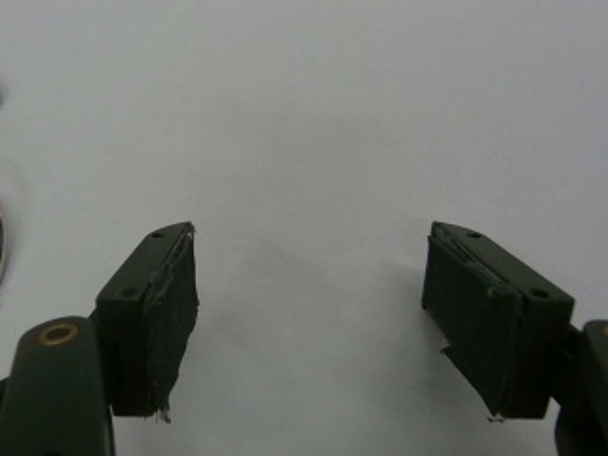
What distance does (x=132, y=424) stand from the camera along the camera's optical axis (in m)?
0.099

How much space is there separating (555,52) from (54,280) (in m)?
0.190

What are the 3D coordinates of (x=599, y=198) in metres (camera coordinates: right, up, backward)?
(0.088, 0.009, -0.129)

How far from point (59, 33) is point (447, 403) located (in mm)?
202

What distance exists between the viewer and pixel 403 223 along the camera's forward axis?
0.415 ft

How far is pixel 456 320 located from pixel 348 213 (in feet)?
0.174

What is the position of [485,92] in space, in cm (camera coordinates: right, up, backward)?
(6.3, 4.8, -14.9)

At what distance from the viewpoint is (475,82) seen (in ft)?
0.496

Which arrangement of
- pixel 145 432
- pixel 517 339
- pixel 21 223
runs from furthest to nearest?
1. pixel 21 223
2. pixel 145 432
3. pixel 517 339

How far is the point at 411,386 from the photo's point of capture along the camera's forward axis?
106mm

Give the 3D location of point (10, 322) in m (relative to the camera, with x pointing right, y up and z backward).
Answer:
(-0.086, -0.028, -0.114)

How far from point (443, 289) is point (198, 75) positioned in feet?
0.399

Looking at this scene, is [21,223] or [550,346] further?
[21,223]

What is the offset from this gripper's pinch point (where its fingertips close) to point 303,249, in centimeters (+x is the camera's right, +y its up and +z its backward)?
(-0.1, 0.0, -1.1)

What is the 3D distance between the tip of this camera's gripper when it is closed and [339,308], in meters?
0.018

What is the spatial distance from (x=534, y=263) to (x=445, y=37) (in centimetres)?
9.4

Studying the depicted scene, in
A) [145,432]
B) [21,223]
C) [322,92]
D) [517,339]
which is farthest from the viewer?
[322,92]

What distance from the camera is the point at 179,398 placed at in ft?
0.345

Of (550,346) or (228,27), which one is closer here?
(550,346)

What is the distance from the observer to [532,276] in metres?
0.072

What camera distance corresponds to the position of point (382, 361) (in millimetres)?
109

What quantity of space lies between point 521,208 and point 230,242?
0.088 m

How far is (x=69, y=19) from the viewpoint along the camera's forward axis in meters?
0.175

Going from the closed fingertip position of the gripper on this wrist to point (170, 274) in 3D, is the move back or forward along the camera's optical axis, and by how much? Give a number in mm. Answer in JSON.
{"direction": "back", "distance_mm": 37}

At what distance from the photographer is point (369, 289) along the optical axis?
0.117 meters

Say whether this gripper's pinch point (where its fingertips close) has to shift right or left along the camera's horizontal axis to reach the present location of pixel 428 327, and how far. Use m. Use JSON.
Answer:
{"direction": "right", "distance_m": 0.032}

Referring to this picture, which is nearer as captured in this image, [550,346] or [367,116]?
[550,346]
